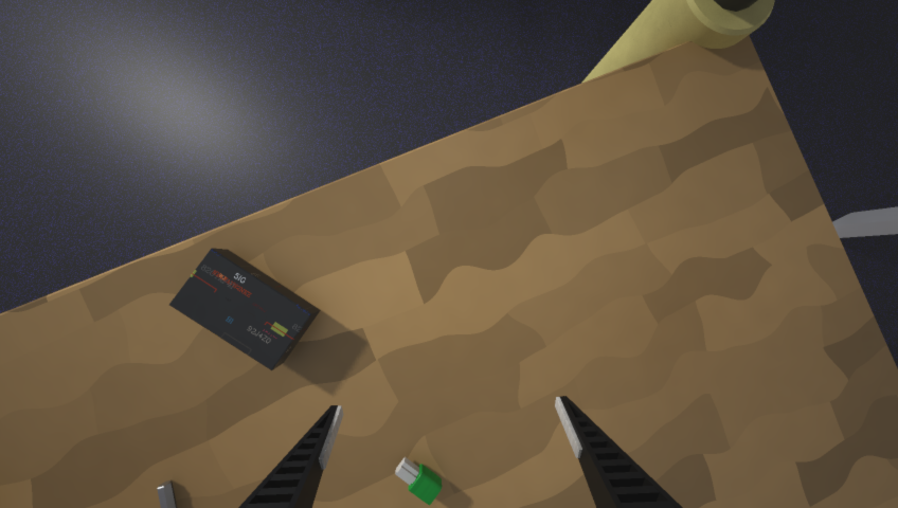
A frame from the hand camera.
How far must the end effector move forward until its tips are level with the plug @ (419, 481) (millimeters)?
Answer:
48 millimeters.
Find: distance between gripper tips and the box @ (245, 307). In millimeters, please.
Answer:
176 millimeters.
Where does the plug @ (419, 481) sit laterally compared with the fingertips (millimeters)?
Answer:
Left: 22 millimeters.
Ignoring left-right and up-down, how far ahead of the fingers along the gripper's axis is the spot at (391, 494) (millimeters)?
Answer:
52 millimeters.
